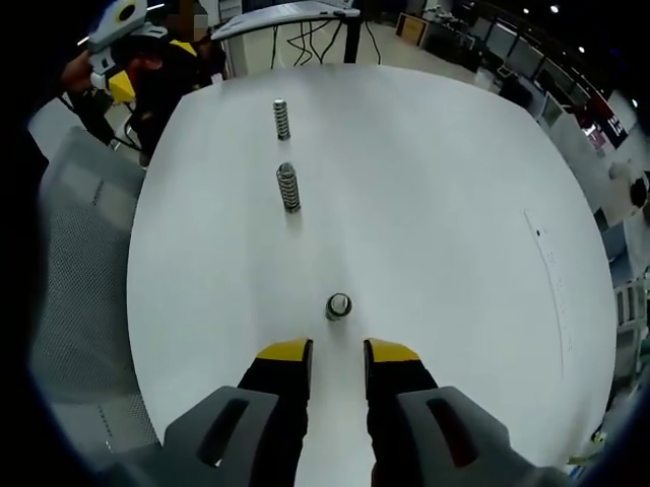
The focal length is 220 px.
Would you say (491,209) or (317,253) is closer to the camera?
(317,253)

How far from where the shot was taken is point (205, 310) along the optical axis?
6.54 inches

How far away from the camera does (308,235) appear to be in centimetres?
19.9

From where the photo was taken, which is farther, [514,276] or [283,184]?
[514,276]

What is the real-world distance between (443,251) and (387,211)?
73 mm

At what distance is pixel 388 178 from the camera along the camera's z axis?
232 mm

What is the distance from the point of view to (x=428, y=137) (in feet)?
0.889

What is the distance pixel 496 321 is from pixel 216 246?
1.008 feet

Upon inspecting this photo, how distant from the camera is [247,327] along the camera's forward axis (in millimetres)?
165

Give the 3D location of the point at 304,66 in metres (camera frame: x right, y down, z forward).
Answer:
(-0.065, -0.403, 0.346)

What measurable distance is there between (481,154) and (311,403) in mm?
417

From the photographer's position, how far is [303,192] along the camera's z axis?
0.712 feet

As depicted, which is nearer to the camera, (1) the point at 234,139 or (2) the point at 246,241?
(2) the point at 246,241

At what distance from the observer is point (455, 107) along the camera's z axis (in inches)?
13.04

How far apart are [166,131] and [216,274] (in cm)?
31.8

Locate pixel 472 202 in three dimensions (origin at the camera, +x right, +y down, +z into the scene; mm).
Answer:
(181, -59, 232)

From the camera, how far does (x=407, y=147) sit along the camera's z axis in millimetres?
256

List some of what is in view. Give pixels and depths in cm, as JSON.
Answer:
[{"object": "ribbed coil spring", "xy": [290, 189], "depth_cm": 17.4}]
